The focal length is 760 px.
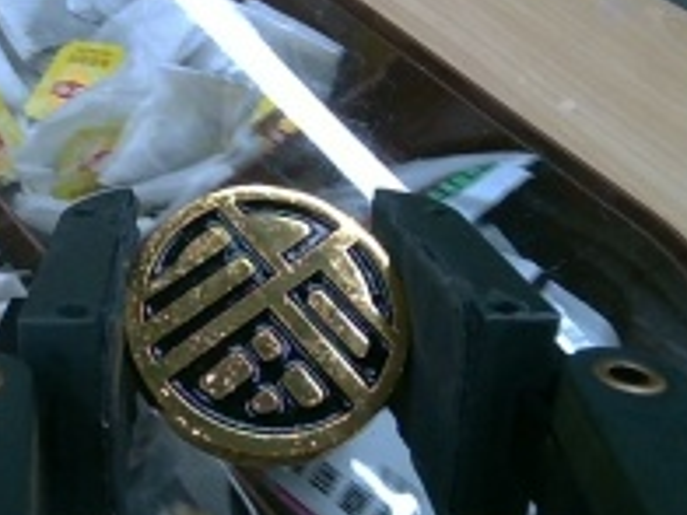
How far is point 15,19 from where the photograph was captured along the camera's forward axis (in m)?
0.233

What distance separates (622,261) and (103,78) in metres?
0.155

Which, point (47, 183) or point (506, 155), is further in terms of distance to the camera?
point (506, 155)

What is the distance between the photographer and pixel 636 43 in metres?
0.356

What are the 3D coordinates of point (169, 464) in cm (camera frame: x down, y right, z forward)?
(4.5, -3.8, 16.6)

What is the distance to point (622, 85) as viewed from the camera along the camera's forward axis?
0.340m

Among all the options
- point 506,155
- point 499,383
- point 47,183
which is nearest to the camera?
point 499,383

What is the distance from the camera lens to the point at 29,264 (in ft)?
0.610

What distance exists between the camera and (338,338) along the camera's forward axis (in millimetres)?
92

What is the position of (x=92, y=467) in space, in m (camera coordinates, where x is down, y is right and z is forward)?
(0.021, -0.024, 0.073)

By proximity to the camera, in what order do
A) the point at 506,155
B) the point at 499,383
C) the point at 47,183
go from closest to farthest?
the point at 499,383, the point at 47,183, the point at 506,155

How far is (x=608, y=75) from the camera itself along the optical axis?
341 mm

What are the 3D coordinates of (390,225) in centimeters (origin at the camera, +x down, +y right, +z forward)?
(-0.4, 0.6, 9.8)

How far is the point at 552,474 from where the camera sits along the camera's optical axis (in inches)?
3.13

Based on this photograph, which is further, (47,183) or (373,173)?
(373,173)

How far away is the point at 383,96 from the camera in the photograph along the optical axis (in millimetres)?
248

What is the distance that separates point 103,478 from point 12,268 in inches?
5.07

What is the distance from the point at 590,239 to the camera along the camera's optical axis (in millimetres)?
232

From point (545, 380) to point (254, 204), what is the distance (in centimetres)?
4.0

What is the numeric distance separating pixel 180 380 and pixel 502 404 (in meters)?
0.034

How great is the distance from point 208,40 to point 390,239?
166 millimetres

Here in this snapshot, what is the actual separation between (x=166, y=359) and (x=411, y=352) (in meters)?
0.028

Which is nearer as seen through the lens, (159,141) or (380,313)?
(380,313)
